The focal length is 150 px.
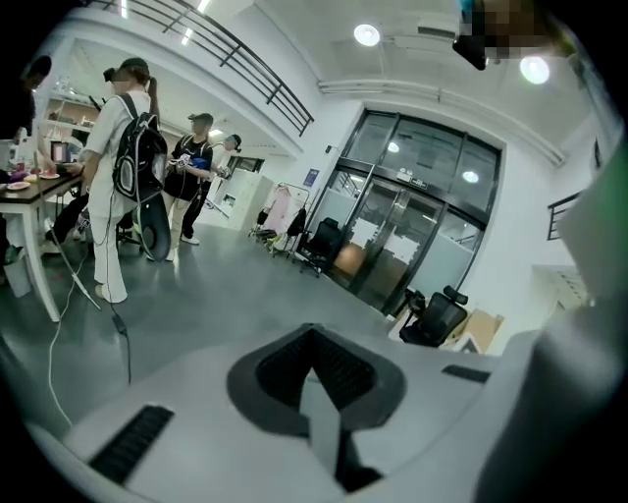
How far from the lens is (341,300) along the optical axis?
2.482 m

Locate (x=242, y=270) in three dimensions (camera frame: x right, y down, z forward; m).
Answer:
(-0.980, 0.254, 1.907)

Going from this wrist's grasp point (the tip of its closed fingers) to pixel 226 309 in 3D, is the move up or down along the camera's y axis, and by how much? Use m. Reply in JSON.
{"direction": "down", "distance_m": 0.471}

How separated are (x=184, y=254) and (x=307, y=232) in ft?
7.828

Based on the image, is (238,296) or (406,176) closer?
(238,296)

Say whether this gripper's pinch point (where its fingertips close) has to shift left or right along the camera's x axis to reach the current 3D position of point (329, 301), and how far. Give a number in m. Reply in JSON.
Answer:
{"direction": "right", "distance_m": 0.226}

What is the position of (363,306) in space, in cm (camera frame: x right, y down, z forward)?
(93.1, 102.1, 263.3)

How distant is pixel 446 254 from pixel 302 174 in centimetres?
340.7

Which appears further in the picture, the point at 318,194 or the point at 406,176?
the point at 318,194

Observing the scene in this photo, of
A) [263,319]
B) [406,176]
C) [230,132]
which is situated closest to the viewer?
[263,319]

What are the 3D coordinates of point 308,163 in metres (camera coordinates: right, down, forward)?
(-0.130, -2.012, 3.064)

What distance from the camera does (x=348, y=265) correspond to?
3.056 meters

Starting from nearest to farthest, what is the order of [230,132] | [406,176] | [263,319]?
1. [263,319]
2. [406,176]
3. [230,132]

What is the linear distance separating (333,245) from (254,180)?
242.9cm

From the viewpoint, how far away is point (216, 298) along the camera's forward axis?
48.41 inches

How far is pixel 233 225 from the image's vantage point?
137.94 inches

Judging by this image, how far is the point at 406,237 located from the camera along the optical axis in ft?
8.317

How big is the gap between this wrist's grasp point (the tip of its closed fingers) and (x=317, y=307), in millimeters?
1973

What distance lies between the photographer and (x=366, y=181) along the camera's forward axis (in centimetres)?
278.8

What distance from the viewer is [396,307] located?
255.6 cm

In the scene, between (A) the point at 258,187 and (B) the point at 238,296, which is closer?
(B) the point at 238,296

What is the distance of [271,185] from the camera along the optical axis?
3455 millimetres

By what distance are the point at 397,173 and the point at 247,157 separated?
4.427 m

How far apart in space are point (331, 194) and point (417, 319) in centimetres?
290.4

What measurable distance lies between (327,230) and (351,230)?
0.514 meters

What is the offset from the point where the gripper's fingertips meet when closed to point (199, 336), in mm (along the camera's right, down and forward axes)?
(-825, 549, 705)

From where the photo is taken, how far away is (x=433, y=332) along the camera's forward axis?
56.41 inches
